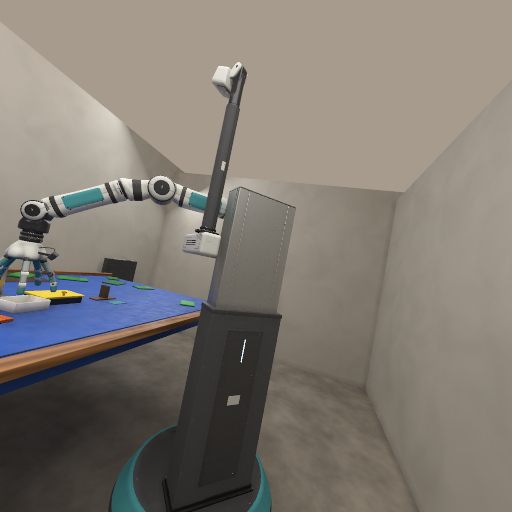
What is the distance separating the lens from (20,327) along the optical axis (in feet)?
2.537

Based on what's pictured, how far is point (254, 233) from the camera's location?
2.859 feet

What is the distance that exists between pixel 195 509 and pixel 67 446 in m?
0.893

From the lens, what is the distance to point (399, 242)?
7.868 ft

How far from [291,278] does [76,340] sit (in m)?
2.464

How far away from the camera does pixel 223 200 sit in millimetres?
996

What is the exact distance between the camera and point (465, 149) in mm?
1439

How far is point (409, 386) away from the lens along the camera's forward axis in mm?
1610

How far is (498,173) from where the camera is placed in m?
1.104

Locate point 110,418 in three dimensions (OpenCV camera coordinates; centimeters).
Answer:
(-89.9, 100.4, 146.5)

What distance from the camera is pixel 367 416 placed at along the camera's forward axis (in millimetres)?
2088

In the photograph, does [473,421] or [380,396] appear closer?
[473,421]

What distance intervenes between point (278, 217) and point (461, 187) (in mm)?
1257

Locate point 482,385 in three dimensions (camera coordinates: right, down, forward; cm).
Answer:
(92.4, 52.9, 96.8)

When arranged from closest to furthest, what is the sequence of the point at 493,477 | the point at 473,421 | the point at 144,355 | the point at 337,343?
the point at 493,477, the point at 473,421, the point at 144,355, the point at 337,343

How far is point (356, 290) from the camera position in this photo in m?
2.794

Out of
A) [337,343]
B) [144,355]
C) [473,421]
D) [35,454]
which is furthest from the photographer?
[337,343]

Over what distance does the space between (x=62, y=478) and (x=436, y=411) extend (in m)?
1.829

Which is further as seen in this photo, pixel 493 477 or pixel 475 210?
pixel 475 210

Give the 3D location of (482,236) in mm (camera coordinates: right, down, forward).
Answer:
(1085, -93, 1136)

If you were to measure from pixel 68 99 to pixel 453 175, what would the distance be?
3.109 meters

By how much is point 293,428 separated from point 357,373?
132.0 centimetres

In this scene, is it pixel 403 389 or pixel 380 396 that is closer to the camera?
pixel 403 389
